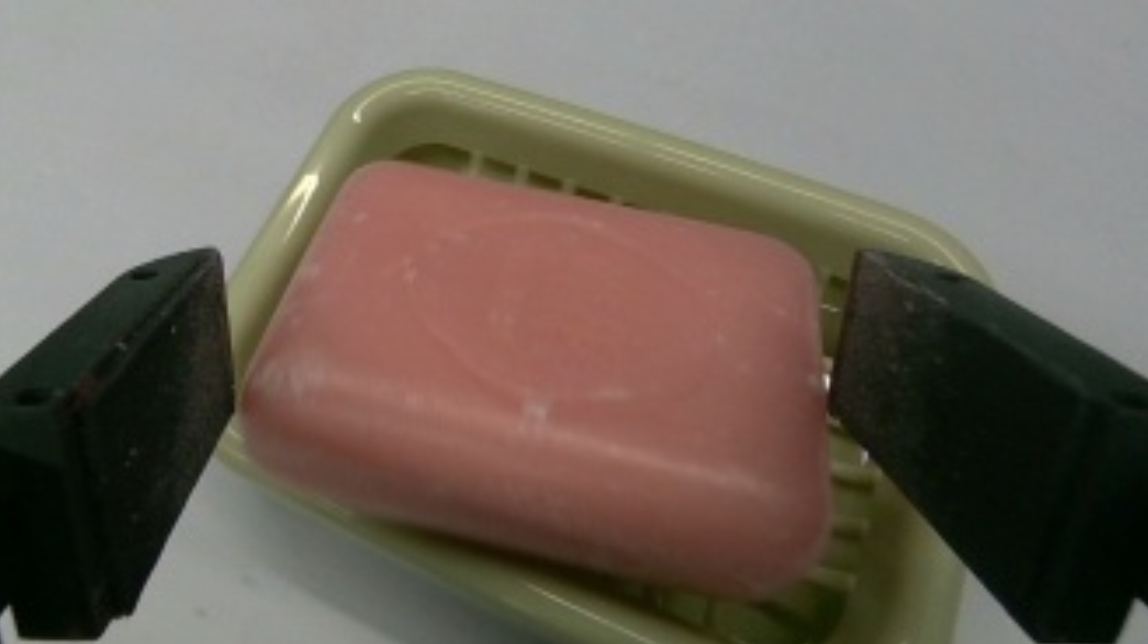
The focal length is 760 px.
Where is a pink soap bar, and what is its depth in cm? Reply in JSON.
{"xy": [533, 376], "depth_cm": 10.8}
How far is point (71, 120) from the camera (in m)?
0.20
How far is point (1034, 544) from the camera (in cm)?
6.7
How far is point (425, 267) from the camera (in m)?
0.12
